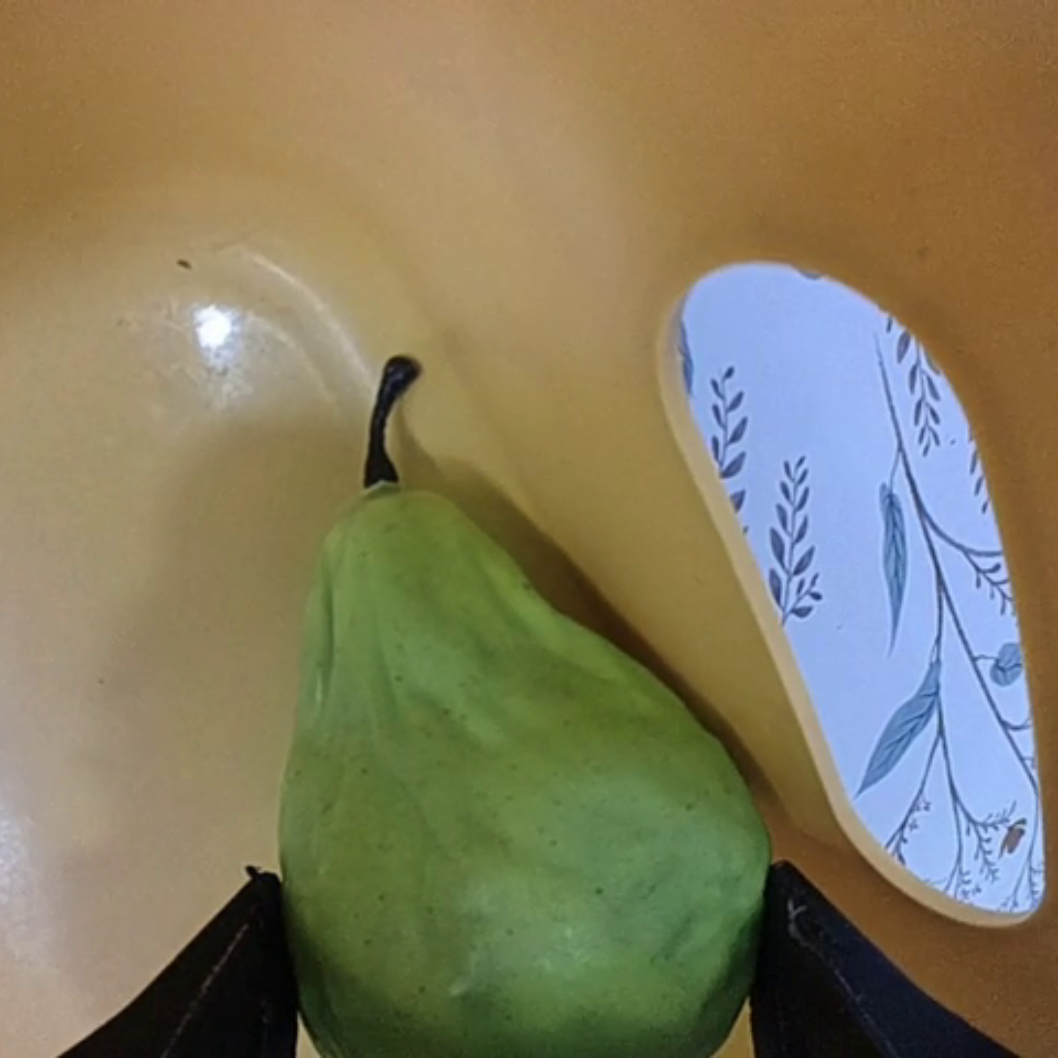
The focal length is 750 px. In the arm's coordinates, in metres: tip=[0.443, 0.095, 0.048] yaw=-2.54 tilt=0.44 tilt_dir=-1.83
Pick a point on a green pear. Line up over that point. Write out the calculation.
Green pear: pixel (525, 854)
Spot straight below the gripper: (522, 908)
Offset right in the image: about -0.006 m
Offset up in the image: about 0.022 m
Image right, in the arm's axes = (cos(yaw), sin(yaw)) = (cos(-2.54), sin(-2.54)) = (-0.824, -0.566)
Image up, in the arm's axes = (-sin(yaw), cos(yaw)) = (0.566, -0.824)
Move = offset right * image right + offset up * image up = -0.006 * (-0.824, -0.566) + 0.022 * (0.566, -0.824) = (0.017, -0.015) m
New position = tip + move = (0.443, 0.095) + (0.017, -0.015) = (0.460, 0.080) m
Distance to move = sqrt(0.017^2 + (-0.015)^2) = 0.023 m
Already lined up (within 0.02 m)? 0.023 >= 0.02, so no
